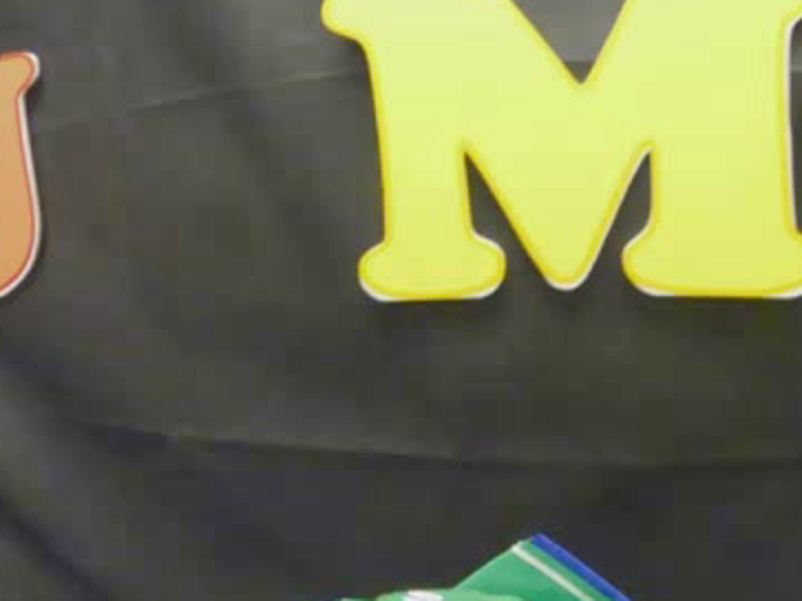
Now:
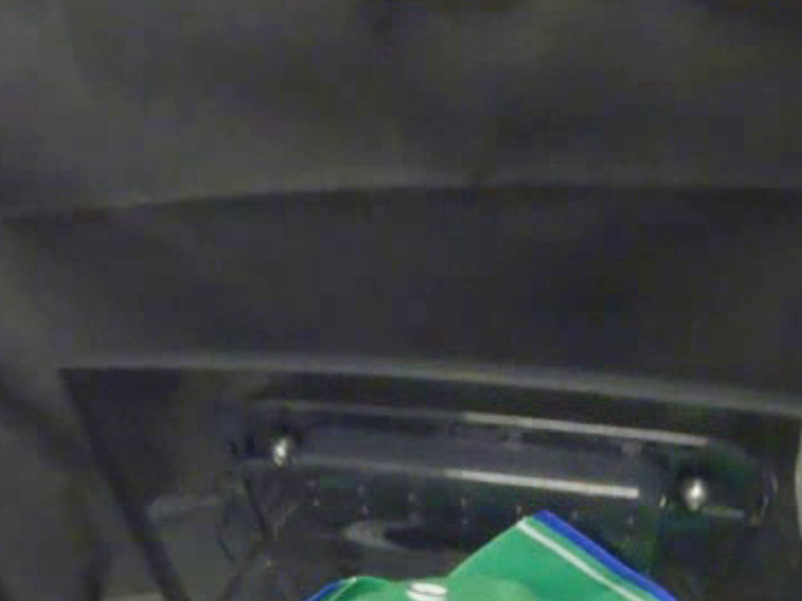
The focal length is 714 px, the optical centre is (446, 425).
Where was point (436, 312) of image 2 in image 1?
[428, 544]
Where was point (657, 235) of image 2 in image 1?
[608, 494]
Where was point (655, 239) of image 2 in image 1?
[606, 498]
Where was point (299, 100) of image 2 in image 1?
[323, 374]
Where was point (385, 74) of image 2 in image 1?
[393, 361]
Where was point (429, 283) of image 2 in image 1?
[423, 523]
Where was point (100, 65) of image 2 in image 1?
[159, 316]
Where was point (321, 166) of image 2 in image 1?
[339, 428]
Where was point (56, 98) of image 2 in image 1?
[120, 335]
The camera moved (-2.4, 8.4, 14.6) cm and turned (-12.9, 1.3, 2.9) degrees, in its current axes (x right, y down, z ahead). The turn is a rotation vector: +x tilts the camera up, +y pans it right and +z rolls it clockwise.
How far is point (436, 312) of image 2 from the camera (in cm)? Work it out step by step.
Match in image 1: (428, 544)
Lens distortion: too large to triangulate
Depth by eye ≈ 58.1 cm
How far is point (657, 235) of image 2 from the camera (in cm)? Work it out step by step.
Match in image 1: (608, 494)
Lens distortion: too large to triangulate
Depth by eye ≈ 50.1 cm
